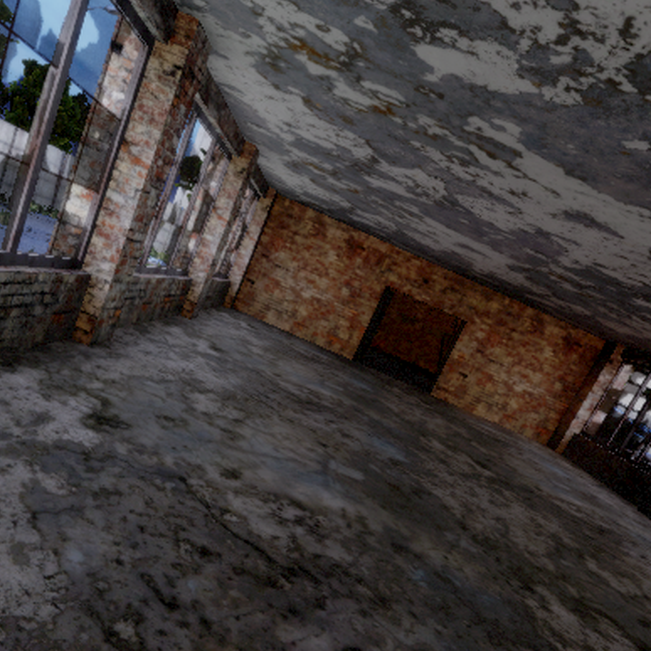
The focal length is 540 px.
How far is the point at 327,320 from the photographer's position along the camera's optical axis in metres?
15.1

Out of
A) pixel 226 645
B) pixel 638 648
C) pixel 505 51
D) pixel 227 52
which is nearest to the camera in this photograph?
pixel 226 645

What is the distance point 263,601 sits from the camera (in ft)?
8.12

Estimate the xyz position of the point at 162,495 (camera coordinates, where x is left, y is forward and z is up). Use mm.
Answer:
(994, 3070, -1030)

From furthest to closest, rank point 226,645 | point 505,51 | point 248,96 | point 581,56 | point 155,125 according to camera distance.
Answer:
1. point 248,96
2. point 155,125
3. point 505,51
4. point 581,56
5. point 226,645

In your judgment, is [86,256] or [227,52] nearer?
[86,256]

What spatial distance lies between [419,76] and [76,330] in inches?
153

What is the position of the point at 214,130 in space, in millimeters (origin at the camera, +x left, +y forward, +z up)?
(1634, 8133, 2719)

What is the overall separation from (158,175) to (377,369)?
10.9 m

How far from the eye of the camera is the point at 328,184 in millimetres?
10368

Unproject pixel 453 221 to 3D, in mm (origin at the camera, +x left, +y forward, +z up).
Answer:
(-1928, 8897, 1533)

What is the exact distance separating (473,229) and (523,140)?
4.12m

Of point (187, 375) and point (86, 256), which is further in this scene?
point (187, 375)

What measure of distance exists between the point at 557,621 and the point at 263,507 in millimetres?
2344

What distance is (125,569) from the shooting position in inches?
88.7

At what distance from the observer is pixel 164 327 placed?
8.14 metres

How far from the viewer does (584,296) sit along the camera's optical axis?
10.4m

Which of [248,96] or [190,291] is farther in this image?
[190,291]

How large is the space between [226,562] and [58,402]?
74.9 inches

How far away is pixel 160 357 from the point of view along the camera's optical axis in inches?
247

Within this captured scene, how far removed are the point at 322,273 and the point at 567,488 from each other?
813 cm

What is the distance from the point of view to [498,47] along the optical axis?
12.0 feet

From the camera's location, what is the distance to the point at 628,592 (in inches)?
206
